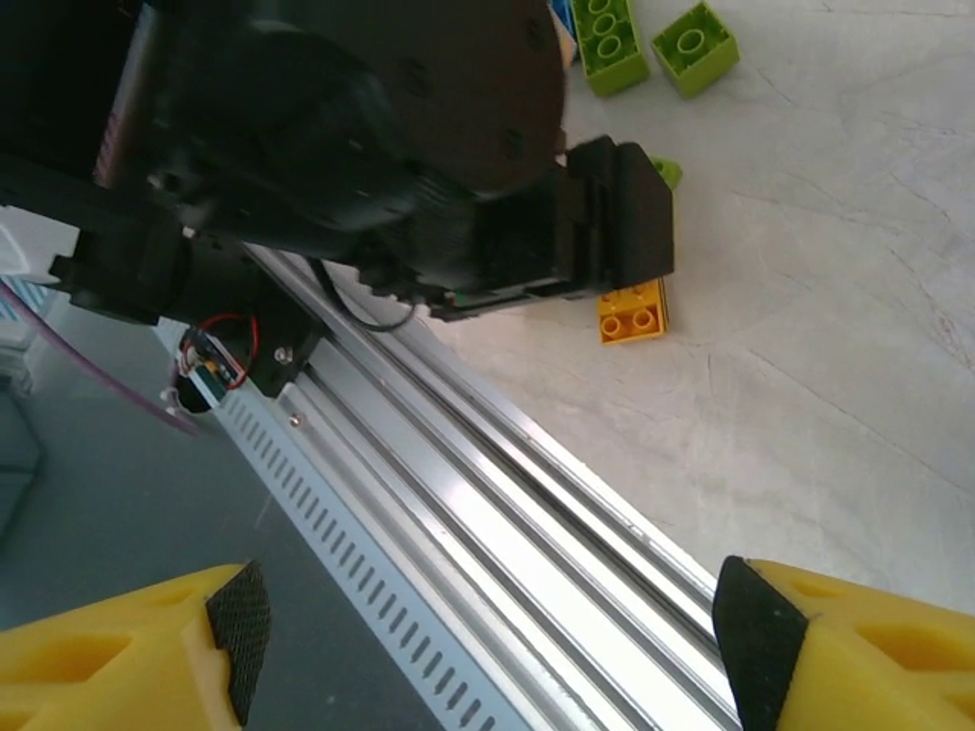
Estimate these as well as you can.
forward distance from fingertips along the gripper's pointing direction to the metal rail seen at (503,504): 19.7 cm
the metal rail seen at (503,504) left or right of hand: right
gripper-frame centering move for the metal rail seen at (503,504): 1.0 cm right, 14.2 cm down
